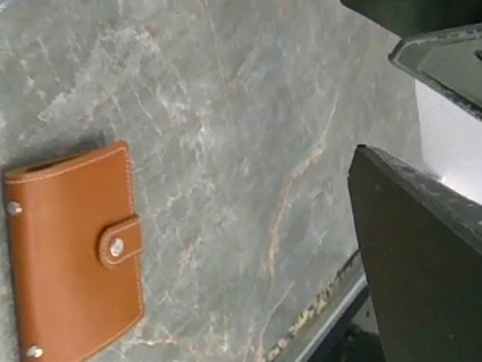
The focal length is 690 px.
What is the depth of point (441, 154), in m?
0.82
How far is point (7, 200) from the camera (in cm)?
32.6
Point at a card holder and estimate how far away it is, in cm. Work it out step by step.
Location: (76, 238)
Edges: (68, 158), (87, 360)
Span in pixels = √((87 − 68)² + (360 − 158)²) = 203 px
Actual span ≈ 10.6 cm
Depth = focal length × actual span ÷ span in pixels = 690 × 10.6 ÷ 203 = 36.0 cm
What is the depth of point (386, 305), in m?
0.13
